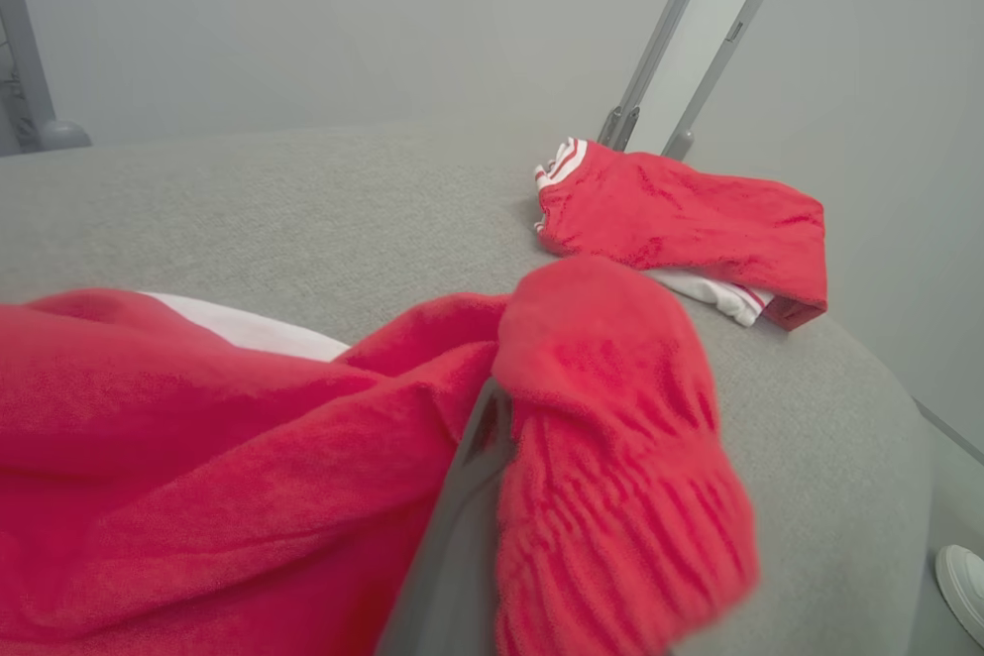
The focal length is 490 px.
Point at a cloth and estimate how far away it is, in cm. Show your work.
Pixel: (727, 229)
Edges: (540, 204), (824, 268)
Span in pixels = √((824 − 540)² + (268 − 204)²) = 291 px
Actual span ≈ 20.1 cm
Depth = focal length × actual span ÷ span in pixels = 490 × 20.1 ÷ 291 = 33.8 cm
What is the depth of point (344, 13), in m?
0.561
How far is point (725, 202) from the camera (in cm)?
36.4
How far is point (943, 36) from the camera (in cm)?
72.4
